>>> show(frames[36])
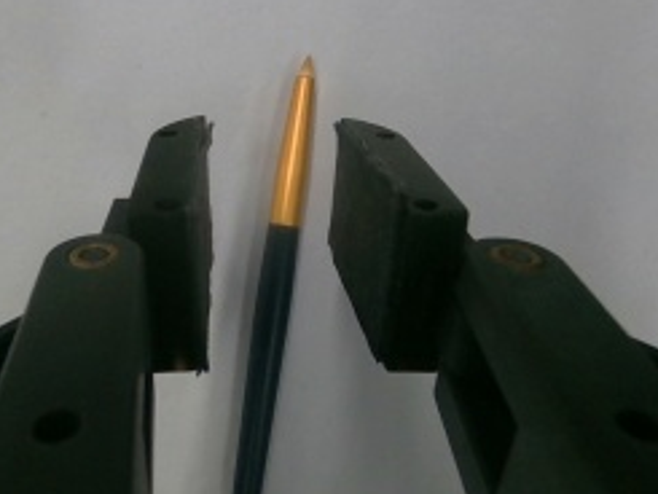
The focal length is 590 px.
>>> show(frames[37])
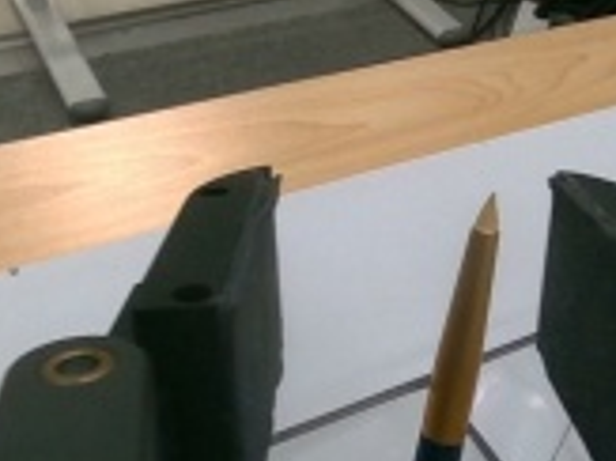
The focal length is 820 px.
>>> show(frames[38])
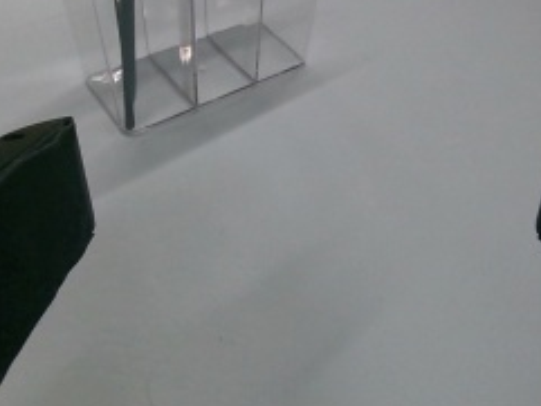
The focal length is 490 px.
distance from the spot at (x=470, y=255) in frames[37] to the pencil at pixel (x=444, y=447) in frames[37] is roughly 3.3 centimeters
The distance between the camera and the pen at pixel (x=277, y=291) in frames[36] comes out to 13.7 centimeters.
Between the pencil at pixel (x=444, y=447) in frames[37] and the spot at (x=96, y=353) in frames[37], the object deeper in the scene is the pencil at pixel (x=444, y=447) in frames[37].
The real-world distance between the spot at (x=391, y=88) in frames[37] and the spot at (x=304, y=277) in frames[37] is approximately 17.2 centimeters.
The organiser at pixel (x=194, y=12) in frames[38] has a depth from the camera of 22.7 centimeters.
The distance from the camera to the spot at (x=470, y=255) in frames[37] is 12.0 centimeters.
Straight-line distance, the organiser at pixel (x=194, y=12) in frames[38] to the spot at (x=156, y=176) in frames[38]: 8.2 centimeters.
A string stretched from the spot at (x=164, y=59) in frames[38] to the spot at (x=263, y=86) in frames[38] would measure 7.5 centimeters.
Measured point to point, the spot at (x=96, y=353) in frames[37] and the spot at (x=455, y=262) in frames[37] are 23.9 centimeters apart.
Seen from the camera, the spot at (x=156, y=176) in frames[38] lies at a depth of 24.7 centimeters.
